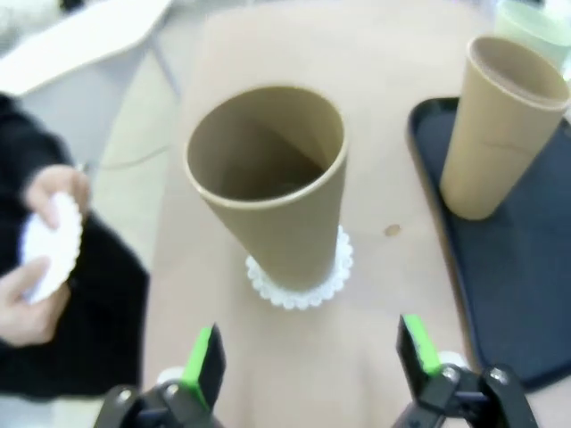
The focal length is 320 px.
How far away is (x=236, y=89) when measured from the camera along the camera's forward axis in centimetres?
43.6

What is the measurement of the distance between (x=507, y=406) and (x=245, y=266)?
256 mm

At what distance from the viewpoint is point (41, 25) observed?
3082 millimetres

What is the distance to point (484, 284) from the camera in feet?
0.83

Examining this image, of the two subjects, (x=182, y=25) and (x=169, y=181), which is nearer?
(x=169, y=181)

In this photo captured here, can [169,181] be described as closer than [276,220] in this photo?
No

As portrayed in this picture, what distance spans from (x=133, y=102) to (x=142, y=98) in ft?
0.22

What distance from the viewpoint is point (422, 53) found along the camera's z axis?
430 millimetres

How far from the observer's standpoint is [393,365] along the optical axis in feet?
0.78

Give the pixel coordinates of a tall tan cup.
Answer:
[268, 192]

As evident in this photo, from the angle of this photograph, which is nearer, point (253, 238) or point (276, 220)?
point (276, 220)

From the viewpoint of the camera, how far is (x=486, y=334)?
23.0 cm

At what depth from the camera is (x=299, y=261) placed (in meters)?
0.20

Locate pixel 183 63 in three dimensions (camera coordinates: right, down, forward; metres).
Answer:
(-0.732, -1.121, 2.081)

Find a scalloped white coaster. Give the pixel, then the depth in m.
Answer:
(302, 299), 0.276 m

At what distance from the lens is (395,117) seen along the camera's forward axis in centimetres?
36.6

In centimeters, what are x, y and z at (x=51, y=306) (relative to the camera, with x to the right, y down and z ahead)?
(-19.8, 7.3, 21.9)

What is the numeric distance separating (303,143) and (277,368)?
7.07 inches

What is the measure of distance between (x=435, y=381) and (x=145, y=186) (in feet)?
5.32
